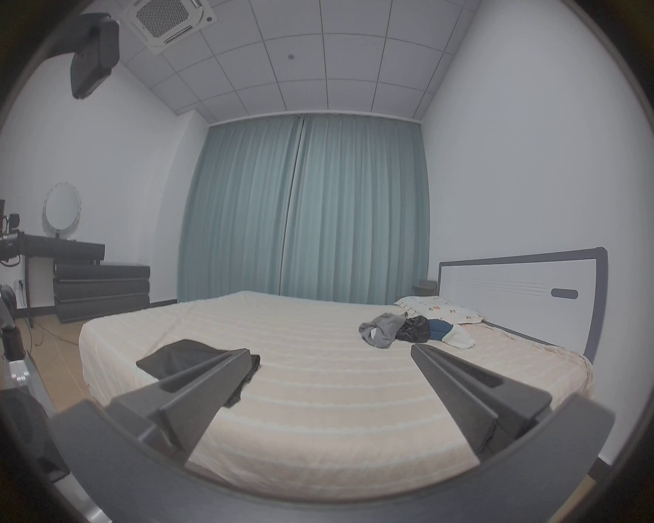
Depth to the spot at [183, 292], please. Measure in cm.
Approx. 205 cm.

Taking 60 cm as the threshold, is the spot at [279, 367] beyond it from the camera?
No.

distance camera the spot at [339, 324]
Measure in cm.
Approx. 96 cm.

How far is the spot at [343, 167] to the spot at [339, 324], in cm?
Approx. 182 cm.

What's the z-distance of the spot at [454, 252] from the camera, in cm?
Approx. 140 cm.

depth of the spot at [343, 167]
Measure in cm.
Approx. 199 cm.

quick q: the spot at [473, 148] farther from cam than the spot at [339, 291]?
No.

